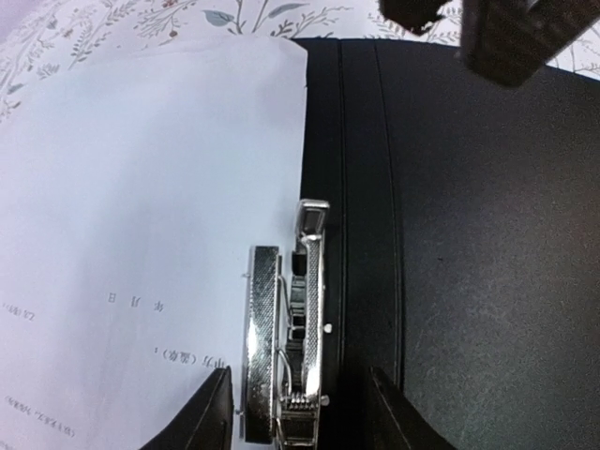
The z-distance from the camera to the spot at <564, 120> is 12.6 cm.
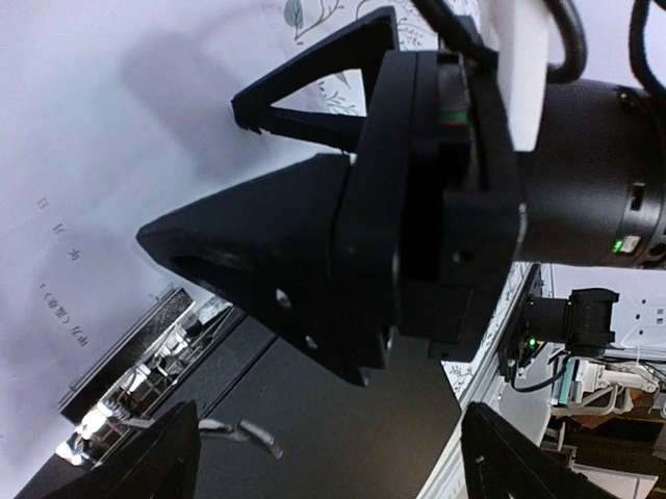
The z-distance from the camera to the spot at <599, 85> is 6.8 cm.
